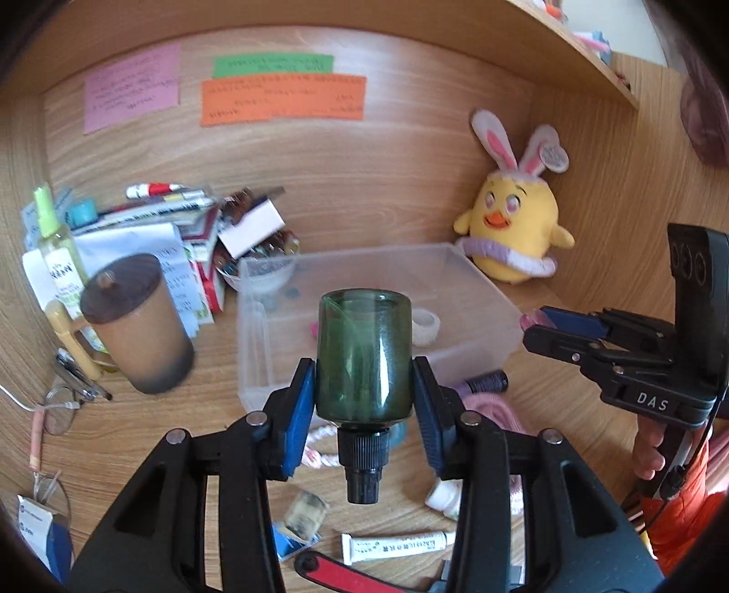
Measured from the camera, the green bottle at x=364, y=356 is 10.1 cm away.
The distance from the green bottle at x=364, y=356 to the point at x=273, y=220 is 24.6 cm.
Given the point at x=191, y=179 and the point at x=391, y=224, the farther one from the lens is the point at x=391, y=224.
The point at x=264, y=87 is at a depth of 25.3 cm.
The point at x=354, y=56 sits 25.9 cm from the camera.
The distance from the point at x=354, y=56 to the point at x=191, y=179 is 26.2 cm.
The camera is separated from the point at x=273, y=220 by 29.7 cm.
